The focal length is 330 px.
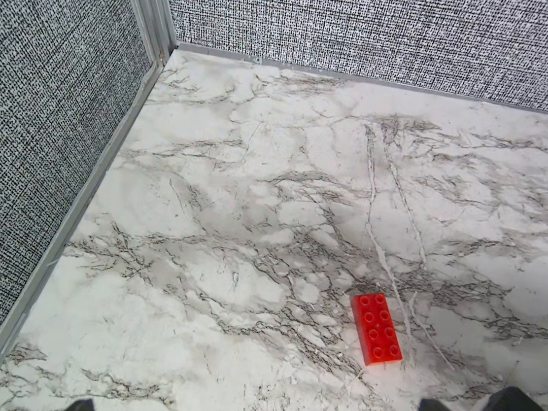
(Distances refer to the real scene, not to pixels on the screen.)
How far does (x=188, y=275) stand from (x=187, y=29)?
16.07 inches

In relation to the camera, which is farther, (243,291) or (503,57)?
(503,57)

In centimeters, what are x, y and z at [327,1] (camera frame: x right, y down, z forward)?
(7.4, -27.2, 50.0)

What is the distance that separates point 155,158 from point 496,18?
1.596 ft

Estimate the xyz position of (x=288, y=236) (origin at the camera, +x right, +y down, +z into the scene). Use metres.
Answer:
(0.015, 0.036, 0.391)

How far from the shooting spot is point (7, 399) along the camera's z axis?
28.7 centimetres

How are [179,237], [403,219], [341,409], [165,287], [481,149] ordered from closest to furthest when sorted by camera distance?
[341,409] → [165,287] → [179,237] → [403,219] → [481,149]

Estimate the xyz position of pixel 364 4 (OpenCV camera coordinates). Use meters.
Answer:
(0.124, -0.263, 0.495)

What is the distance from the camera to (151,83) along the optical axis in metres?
0.57

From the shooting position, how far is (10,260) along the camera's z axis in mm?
372

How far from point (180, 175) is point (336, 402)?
300 mm

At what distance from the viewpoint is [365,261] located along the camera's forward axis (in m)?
0.38

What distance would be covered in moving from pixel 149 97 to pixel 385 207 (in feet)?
1.20

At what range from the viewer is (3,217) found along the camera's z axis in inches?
14.19

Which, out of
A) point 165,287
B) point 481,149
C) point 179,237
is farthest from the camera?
point 481,149

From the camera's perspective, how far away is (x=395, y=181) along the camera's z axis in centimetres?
43.8

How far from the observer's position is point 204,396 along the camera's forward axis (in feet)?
0.99

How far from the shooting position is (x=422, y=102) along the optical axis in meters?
0.51

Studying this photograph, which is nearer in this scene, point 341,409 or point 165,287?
point 341,409

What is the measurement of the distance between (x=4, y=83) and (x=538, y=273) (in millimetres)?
618

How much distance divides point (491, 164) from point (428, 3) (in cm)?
22.0

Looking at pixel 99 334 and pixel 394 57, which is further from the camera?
pixel 394 57

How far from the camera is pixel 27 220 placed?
390mm
